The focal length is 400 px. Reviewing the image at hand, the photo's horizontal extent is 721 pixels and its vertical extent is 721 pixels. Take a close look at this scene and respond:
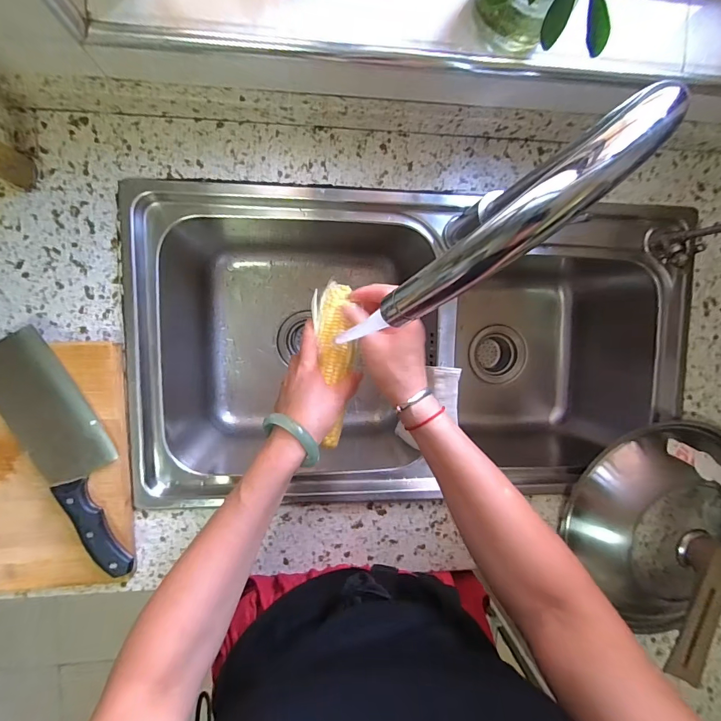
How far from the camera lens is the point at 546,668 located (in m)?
0.299

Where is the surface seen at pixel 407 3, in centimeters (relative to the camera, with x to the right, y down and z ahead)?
(4.5, -33.9, 37.8)

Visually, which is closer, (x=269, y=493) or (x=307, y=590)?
(x=269, y=493)

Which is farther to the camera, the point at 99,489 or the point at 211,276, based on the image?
the point at 211,276

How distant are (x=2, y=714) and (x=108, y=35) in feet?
6.439

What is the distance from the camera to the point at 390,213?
1.660 ft

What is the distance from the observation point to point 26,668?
1.329 m

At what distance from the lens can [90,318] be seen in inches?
18.68

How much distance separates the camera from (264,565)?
524 millimetres

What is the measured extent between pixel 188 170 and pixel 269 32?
0.572 feet

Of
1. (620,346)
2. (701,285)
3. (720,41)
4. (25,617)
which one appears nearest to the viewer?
(720,41)

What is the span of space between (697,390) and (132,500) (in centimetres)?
78.2

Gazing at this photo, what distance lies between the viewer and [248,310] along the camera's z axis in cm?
68.3

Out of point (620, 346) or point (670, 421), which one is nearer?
point (670, 421)

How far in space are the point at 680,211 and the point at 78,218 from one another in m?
0.767

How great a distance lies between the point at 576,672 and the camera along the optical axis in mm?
272

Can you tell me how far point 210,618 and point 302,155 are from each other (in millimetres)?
486

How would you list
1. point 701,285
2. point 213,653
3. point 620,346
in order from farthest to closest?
1. point 620,346
2. point 701,285
3. point 213,653

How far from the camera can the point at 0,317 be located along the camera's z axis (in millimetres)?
462

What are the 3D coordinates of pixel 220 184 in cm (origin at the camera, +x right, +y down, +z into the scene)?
(-16.8, -21.2, 47.8)

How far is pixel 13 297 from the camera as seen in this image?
46.3 cm

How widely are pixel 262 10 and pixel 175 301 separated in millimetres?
340

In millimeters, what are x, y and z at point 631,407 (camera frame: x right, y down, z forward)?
(418, 72, 613)
